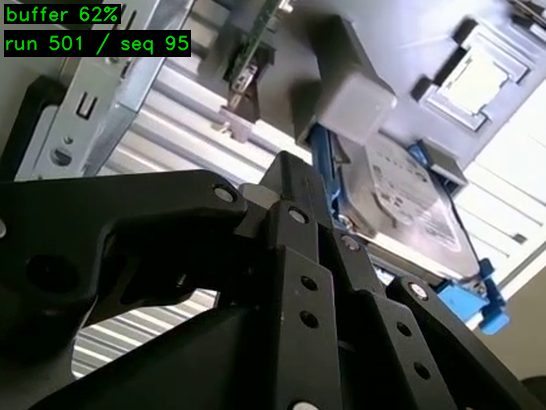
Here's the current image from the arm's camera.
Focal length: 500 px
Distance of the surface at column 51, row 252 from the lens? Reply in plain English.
I'd say 7.3 cm.
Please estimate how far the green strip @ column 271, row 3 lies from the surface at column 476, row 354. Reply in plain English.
Estimated: 22.2 cm.
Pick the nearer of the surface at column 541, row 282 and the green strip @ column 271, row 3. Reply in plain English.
That's the green strip @ column 271, row 3.
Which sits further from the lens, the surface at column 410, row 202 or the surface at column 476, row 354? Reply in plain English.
It would be the surface at column 410, row 202.
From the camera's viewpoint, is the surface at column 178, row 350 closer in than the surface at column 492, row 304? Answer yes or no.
yes
